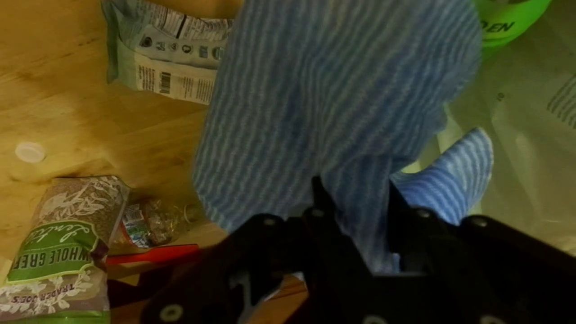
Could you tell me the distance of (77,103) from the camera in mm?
352

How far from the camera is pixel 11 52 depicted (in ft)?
1.00

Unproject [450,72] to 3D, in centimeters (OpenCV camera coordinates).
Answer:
(6.4, -3.6, 13.2)

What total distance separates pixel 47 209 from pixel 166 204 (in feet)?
0.47

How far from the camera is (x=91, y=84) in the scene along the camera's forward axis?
33.9 cm

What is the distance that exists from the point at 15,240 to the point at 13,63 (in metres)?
0.32

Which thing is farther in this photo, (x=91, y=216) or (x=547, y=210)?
(x=91, y=216)

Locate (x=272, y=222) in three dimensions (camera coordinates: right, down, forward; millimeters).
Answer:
(-6, 21, 119)

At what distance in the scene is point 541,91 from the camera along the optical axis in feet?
0.71

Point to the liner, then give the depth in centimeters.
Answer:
[517,157], 24.5 centimeters

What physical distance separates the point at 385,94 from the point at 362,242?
0.202ft

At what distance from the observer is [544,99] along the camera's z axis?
216 mm

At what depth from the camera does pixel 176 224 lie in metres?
0.46

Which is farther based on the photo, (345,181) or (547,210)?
(547,210)

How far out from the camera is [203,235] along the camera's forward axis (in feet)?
1.80

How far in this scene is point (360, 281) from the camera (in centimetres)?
8.3

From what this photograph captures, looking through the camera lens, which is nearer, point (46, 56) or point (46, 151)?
point (46, 56)

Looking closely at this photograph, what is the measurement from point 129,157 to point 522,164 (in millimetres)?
411
